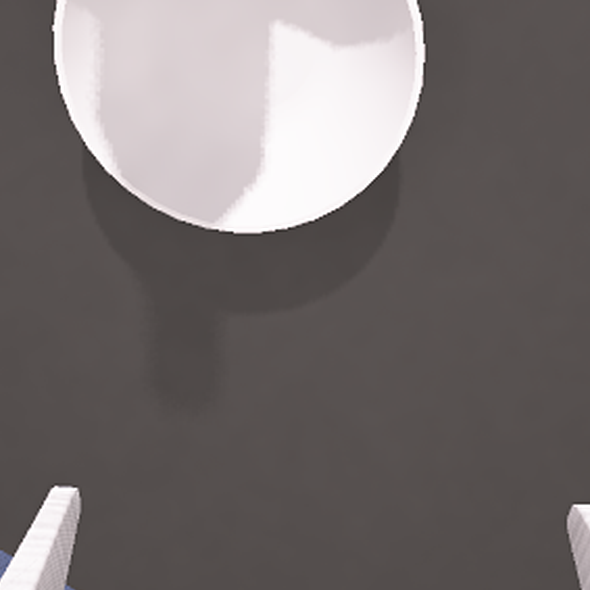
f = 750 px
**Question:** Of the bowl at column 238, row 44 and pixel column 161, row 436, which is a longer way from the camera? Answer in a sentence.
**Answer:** Given the bowl at column 238, row 44 and pixel column 161, row 436, the farther one from the lens is pixel column 161, row 436.

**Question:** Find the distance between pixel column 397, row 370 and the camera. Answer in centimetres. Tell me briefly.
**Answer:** Pixel column 397, row 370 sits 43.1cm from the camera.

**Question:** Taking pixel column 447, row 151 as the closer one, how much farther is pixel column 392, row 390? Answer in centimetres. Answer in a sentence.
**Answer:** Compared with pixel column 447, row 151, pixel column 392, row 390 is farther from the lens by 8.7cm.

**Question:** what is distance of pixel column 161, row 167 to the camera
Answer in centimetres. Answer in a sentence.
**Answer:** The z-distance from the camera to pixel column 161, row 167 is 33.3cm.

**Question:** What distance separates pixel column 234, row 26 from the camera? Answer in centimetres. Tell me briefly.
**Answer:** The depth of pixel column 234, row 26 is 32.0cm.

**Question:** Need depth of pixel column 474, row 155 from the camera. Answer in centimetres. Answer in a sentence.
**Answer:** The range from the camera to pixel column 474, row 155 is 35.5cm.

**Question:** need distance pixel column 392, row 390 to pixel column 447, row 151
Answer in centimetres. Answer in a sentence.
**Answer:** The straight-line distance between pixel column 392, row 390 and pixel column 447, row 151 is 15.2cm.

